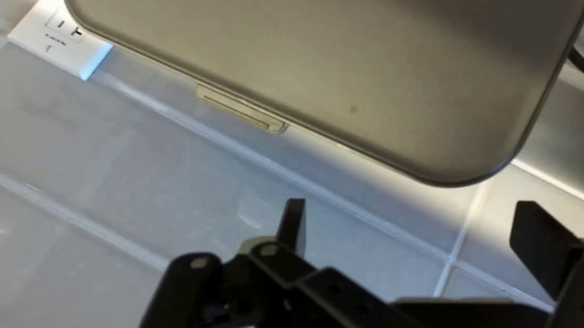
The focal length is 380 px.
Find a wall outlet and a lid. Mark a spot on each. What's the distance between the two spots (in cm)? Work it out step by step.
Wall outlet: pixel (60, 35), depth ≈ 30.7 cm
Lid: pixel (332, 83), depth ≈ 16.6 cm
Gap in the image plane ≈ 22.9 cm
Depth gap = 30.7 - 16.6 = 14.1 cm
Straight-line distance = sqrt(gap in the image plane^2 + depth gap^2) = sqrt(22.9^2 + 14.1^2) = 26.9 cm
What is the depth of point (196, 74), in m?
0.176
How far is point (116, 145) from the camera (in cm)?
29.6
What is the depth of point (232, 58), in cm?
17.3
